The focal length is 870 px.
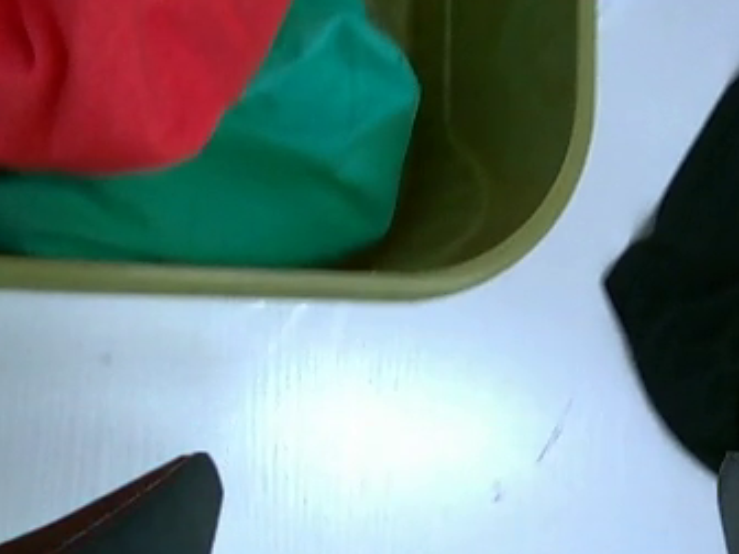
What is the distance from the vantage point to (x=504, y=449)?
46.5 centimetres

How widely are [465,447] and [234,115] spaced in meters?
0.219

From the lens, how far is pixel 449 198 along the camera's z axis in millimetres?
376

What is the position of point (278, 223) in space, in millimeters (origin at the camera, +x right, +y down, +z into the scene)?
(-37, -21, 368)

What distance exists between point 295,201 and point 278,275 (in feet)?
0.334

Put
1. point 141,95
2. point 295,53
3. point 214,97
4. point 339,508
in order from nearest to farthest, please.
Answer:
point 141,95 → point 214,97 → point 295,53 → point 339,508

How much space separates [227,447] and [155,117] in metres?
0.208

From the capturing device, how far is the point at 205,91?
0.271m

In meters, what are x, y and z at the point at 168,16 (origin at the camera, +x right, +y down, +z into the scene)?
(-0.056, -0.073, 0.261)

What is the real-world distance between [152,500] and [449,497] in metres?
0.350

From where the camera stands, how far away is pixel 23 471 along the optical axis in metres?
0.395

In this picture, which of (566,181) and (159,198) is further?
(159,198)

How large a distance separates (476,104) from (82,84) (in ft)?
0.587

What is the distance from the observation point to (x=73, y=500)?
399mm

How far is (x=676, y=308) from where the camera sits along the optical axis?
0.502 m

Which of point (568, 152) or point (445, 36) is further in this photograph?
point (445, 36)

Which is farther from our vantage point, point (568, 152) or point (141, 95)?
point (568, 152)

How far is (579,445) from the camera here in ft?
1.573

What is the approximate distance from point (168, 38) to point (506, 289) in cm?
26.2

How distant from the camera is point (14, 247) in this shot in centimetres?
34.2

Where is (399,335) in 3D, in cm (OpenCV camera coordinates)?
(1.6, 3.1, 45.3)

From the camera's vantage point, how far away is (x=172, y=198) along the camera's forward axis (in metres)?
0.351

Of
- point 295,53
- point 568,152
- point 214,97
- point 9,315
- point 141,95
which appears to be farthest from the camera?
point 9,315
